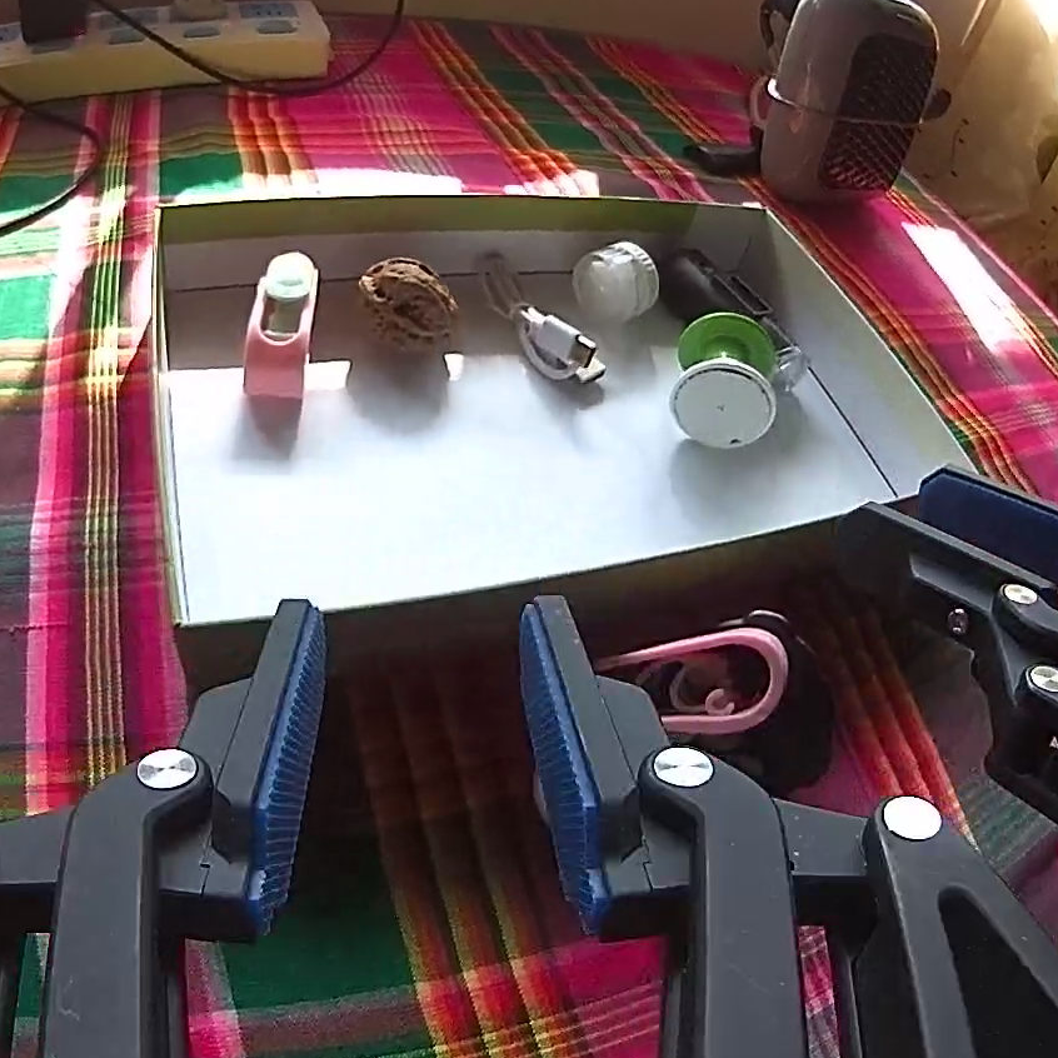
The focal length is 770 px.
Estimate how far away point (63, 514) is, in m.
0.190
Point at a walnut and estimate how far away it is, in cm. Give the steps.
Position in the image: (408, 305)
Endpoints: (380, 262), (437, 347)
Apparent span = √((437 − 380)² + (347 − 262)²) = 102 px
Actual span ≈ 3.2 cm
Distance from the camera = focal length × actual span / apparent span = 770 × 3.2 / 102 = 24.2 cm
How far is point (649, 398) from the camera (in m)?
0.253
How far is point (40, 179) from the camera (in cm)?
29.9
